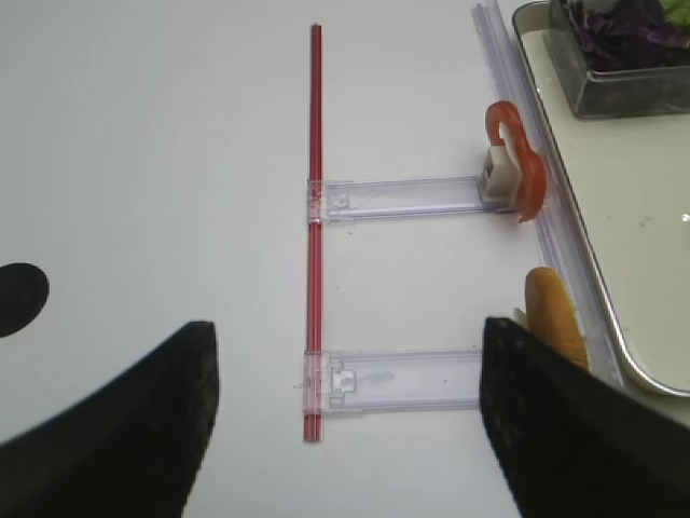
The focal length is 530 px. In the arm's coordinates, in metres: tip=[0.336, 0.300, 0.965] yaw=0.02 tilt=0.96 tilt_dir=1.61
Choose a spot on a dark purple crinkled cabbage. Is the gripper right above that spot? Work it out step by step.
Dark purple crinkled cabbage: pixel (631, 37)
Where the gripper would land: (358, 492)
Error right in the picture ~ 0.236 m
Error up in the picture ~ 0.333 m
Picture right, in the arm's axes = (cos(yaw), sin(yaw)) = (cos(0.02), sin(0.02)) = (1.000, 0.020)
Picture up, in the arm's axes = (-sin(yaw), cos(yaw)) = (-0.020, 1.000)
Move = error right * picture right + error up * picture up = 0.236 * (1.000, 0.020) + 0.333 * (-0.020, 1.000) = (0.229, 0.338) m
Goal = tip + move = (0.336, 0.300) + (0.229, 0.338) = (0.565, 0.638) m
Length of the move = sqrt(0.229**2 + 0.338**2) = 0.408 m
Lined up (within 0.02 m)? 0.408 >= 0.02, so no
